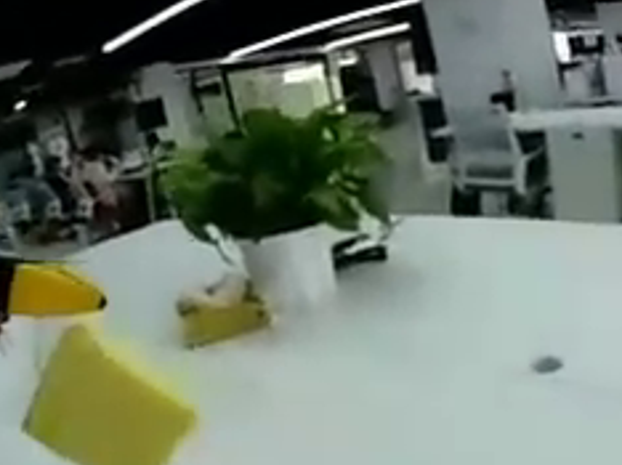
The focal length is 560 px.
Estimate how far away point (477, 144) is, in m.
3.289
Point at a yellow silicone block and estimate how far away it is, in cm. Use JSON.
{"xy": [104, 410], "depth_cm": 29.5}
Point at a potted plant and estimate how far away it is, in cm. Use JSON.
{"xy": [280, 179], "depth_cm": 80.6}
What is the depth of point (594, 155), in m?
2.565
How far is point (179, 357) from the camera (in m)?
0.838
